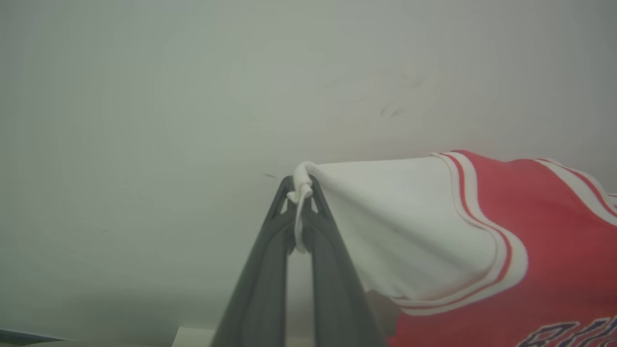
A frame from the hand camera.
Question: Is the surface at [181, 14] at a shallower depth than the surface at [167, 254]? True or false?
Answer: true

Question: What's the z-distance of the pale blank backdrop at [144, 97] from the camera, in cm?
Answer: 23.9 cm

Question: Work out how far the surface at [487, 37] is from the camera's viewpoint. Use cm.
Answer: 19.4 cm

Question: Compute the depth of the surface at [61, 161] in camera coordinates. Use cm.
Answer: 28.1 cm

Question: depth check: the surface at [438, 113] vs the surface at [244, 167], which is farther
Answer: the surface at [244, 167]

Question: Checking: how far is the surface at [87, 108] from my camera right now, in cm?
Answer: 24.8 cm

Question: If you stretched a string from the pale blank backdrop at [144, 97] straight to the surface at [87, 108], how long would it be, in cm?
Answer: 7.3 cm

